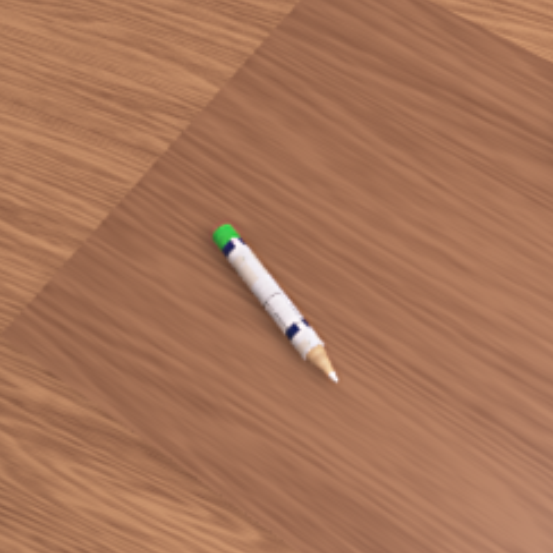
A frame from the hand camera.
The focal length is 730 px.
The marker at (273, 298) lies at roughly 389 millimeters from the camera.
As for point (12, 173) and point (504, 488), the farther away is point (12, 173).
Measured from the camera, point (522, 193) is 412 millimeters away.
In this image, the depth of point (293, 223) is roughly 422 millimeters.
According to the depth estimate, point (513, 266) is 393 millimeters from the camera.
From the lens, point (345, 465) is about 357 millimeters away.
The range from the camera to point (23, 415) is 394 millimeters.
